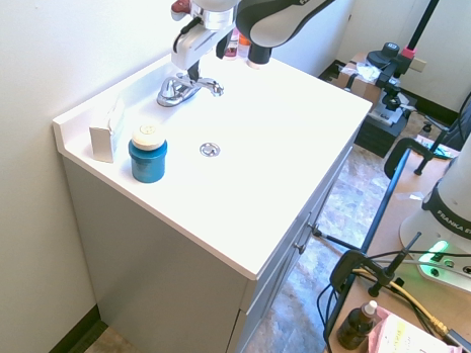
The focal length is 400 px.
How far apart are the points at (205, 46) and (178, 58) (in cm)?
6.2
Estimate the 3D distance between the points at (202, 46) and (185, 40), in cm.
5.2
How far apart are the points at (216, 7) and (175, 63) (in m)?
0.139
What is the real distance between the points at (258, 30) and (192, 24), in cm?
15.8
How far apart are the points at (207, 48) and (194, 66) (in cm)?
5.0
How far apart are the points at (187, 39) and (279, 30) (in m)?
0.189
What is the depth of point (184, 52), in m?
0.721
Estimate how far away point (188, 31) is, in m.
0.713
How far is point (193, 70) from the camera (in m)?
0.828
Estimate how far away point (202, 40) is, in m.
0.751
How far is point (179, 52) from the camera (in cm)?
72.9
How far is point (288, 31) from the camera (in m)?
0.604
